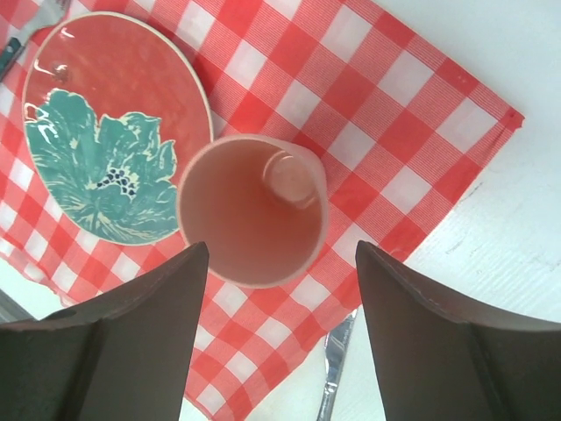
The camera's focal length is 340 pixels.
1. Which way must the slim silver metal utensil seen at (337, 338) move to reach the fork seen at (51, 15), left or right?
left
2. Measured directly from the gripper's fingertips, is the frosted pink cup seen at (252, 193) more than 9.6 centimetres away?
yes
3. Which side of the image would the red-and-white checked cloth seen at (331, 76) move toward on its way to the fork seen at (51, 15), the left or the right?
left
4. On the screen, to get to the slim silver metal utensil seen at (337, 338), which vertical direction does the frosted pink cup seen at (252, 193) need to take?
down
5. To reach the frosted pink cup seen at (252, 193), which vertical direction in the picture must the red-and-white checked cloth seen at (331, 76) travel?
down
